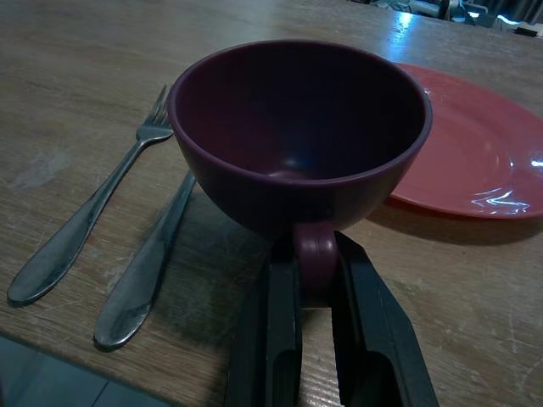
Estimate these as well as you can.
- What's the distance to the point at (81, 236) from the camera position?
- 6.6 in
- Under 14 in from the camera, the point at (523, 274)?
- yes
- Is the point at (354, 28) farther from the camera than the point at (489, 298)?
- yes
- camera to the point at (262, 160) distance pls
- 6.6 in
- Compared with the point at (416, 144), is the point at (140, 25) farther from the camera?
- yes
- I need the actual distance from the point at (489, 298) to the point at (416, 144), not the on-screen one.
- 4.3 in
